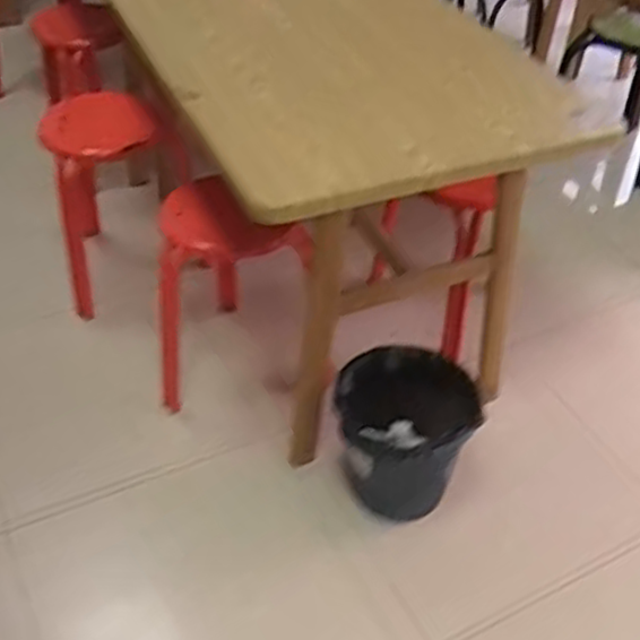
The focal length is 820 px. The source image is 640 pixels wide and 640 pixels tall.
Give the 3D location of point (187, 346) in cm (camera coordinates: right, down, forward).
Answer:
(-30.4, 6.2, 191.5)

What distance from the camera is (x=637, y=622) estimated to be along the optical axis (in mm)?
1379

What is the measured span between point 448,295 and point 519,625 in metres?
0.663

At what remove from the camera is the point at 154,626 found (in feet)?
4.714

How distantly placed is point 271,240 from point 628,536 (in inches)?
34.11

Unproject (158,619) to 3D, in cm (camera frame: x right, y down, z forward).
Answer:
(-27.8, 52.1, 144.4)

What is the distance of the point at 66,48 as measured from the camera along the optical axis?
7.963 ft

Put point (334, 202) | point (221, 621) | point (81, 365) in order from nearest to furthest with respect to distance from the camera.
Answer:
point (334, 202) → point (221, 621) → point (81, 365)

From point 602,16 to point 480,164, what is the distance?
1598 mm

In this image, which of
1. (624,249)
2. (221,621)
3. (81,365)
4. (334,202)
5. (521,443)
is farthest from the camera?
(624,249)

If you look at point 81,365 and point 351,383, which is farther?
point 81,365

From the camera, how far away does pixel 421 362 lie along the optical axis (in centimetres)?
152.1

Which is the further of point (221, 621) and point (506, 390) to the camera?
point (506, 390)

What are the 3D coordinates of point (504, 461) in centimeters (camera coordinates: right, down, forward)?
(38.3, 29.4, 166.5)

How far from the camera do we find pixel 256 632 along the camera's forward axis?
1.420 metres

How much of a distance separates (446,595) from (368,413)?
0.364 meters

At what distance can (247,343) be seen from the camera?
1841 millimetres

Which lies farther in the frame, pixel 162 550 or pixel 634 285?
pixel 634 285

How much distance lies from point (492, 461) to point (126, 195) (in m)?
1.316

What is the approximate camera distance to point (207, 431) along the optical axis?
5.599 ft

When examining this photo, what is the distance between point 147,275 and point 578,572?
4.014 ft

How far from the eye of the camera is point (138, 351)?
1.874 meters

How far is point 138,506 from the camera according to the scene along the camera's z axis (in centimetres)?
159.7
